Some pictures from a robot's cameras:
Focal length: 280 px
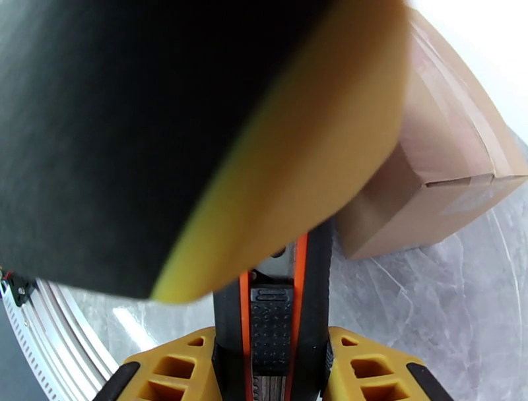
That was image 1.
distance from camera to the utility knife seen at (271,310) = 7 cm
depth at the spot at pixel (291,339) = 7 cm
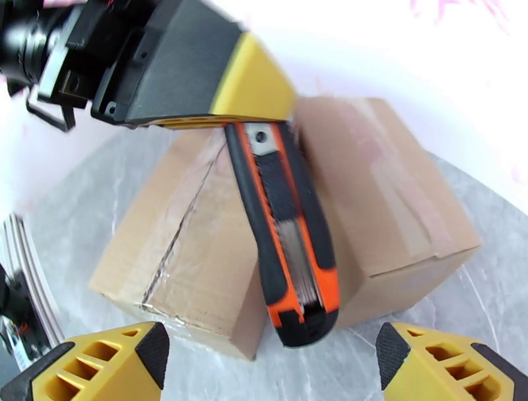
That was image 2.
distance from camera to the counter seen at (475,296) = 31 cm
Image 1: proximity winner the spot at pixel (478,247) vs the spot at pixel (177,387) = The spot at pixel (177,387)
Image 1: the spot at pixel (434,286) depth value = 27 cm
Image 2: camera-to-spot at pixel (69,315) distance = 32 cm
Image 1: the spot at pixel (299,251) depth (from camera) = 7 cm
